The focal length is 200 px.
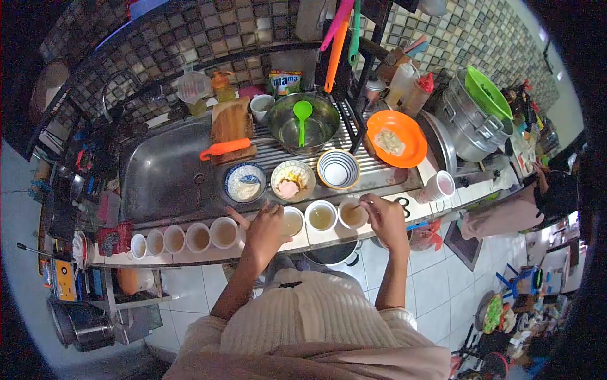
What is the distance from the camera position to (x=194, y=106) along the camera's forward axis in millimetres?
612

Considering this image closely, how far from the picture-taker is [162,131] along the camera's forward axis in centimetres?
63.9

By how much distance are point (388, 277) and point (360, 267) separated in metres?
1.029

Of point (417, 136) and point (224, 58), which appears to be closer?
point (224, 58)

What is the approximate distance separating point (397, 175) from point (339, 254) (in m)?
0.768

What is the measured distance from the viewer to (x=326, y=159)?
0.518 metres

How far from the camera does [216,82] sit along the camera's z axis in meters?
0.543

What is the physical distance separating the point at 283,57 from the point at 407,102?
0.477m

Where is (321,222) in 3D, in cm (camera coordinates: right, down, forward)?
(6.0, 6.3, 45.0)

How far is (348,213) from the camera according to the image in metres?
0.452

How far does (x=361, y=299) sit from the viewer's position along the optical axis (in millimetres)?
271

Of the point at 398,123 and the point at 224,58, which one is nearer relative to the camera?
the point at 224,58

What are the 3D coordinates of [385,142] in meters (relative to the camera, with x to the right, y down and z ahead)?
(0.293, -0.174, 0.569)

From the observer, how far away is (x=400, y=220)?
307 mm

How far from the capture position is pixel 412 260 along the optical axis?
1.252 metres

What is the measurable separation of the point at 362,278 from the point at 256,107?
1324 millimetres

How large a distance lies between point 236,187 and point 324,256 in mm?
879

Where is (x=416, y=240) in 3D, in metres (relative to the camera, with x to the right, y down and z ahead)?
(0.900, 0.330, 1.225)

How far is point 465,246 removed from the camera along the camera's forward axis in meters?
1.222

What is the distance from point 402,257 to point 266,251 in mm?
251

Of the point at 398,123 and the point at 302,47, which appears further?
the point at 398,123
